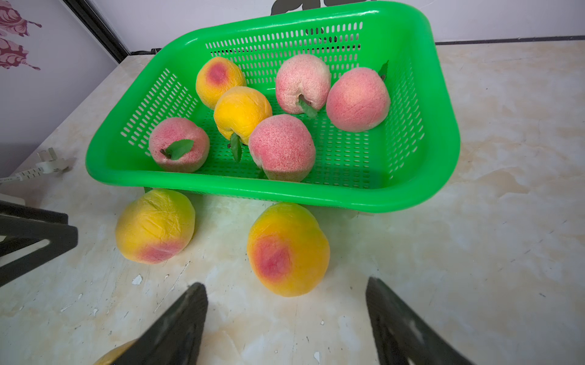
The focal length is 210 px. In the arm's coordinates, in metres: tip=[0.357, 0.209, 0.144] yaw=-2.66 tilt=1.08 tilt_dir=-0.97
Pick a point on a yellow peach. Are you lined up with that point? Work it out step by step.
Yellow peach: at (287, 240)
Where the gripper would land, going straight down: (315, 311)
Gap right in the picture: about -0.014 m
Gap up in the picture: about 0.043 m
Picture right, in the arm's axes = (cos(yaw), sin(yaw)) = (cos(-2.66), sin(-2.66)) = (-0.886, -0.463)
Picture up, in the arm's axes = (-sin(yaw), cos(yaw)) = (0.463, -0.886)
Move = gap right * picture right + gap up * picture up = -0.014 * (-0.886, -0.463) + 0.043 * (0.463, -0.886) = (0.032, -0.032) m
New position = tip + move = (0.357, 0.209) + (0.032, -0.032) = (0.389, 0.177) m
Distance to move = sqrt(0.032^2 + (-0.032)^2) = 0.045 m
Lined up (within 0.02 m)? 0.045 >= 0.02, so no
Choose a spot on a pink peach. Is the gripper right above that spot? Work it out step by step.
Pink peach: at (281, 145)
Where the gripper would land, going straight down: (315, 311)
Gap right in the picture: about -0.018 m
Gap up in the picture: about 0.136 m
Picture right, in the arm's axes = (cos(yaw), sin(yaw)) = (cos(-2.66), sin(-2.66)) = (-0.886, -0.463)
Picture up, in the arm's axes = (-sin(yaw), cos(yaw)) = (0.463, -0.886)
Move = gap right * picture right + gap up * picture up = -0.018 * (-0.886, -0.463) + 0.136 * (0.463, -0.886) = (0.079, -0.112) m
New position = tip + move = (0.357, 0.209) + (0.079, -0.112) = (0.436, 0.097) m
Distance to move = sqrt(0.079^2 + (-0.112)^2) = 0.137 m
Lined up (within 0.02 m)? 0.137 >= 0.02, so no
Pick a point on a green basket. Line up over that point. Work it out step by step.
Green basket: at (381, 169)
Where the gripper would land, going straight down: (315, 311)
Gap right in the picture: about 0.091 m
Gap up in the picture: about 0.138 m
Picture right, in the arm's axes = (cos(yaw), sin(yaw)) = (cos(-2.66), sin(-2.66)) = (-0.886, -0.463)
Picture up, in the arm's axes = (-sin(yaw), cos(yaw)) = (0.463, -0.886)
Move = gap right * picture right + gap up * picture up = 0.091 * (-0.886, -0.463) + 0.138 * (0.463, -0.886) = (-0.017, -0.164) m
New position = tip + move = (0.357, 0.209) + (-0.017, -0.164) = (0.340, 0.045) m
Distance to move = sqrt((-0.017)^2 + (-0.164)^2) = 0.165 m
Lined up before moving (within 0.02 m)? 0.165 >= 0.02, so no
